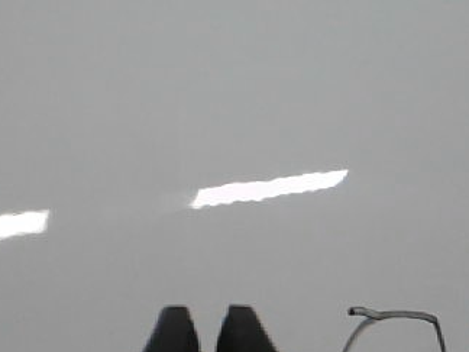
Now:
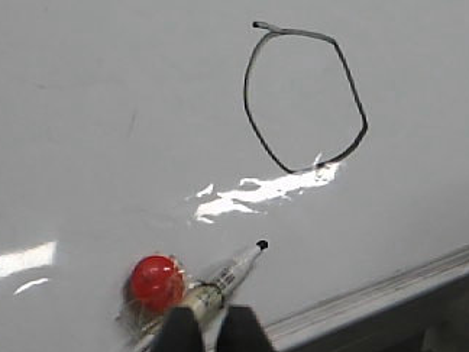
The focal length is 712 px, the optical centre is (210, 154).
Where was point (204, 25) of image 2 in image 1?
[294, 320]
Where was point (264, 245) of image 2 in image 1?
out of view
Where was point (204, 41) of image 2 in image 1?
[291, 341]
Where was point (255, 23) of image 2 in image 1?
[352, 310]
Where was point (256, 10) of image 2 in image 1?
[355, 292]
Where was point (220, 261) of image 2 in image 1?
out of view
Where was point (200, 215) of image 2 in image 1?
out of view
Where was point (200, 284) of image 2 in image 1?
out of view
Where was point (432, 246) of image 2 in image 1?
out of view
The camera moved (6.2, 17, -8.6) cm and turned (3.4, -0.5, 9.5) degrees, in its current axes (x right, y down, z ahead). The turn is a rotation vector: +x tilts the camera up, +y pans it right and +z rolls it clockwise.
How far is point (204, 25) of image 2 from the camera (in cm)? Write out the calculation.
Match in image 1: (294, 320)
Lens distortion: small
Without the rotation = (294, 320) rotated by (-3.4, 0.5, -9.5) degrees = (332, 348)
Disparity in y = 348 - 25 = 323 px
Pixels from centre = 348 - 154 = 194 px
Depth = (focal length * move down - pixels from centre * move ahead) / disparity = (712 * 17 - 194 * (-8.6)) / 323 = (12104 - (-1668.4)) / 323 = 13772.4 / 323 = 42.6 cm
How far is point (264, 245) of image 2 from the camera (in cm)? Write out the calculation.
Match in image 1: out of view, so can't triangulate
Depth ≈ 41.3 cm
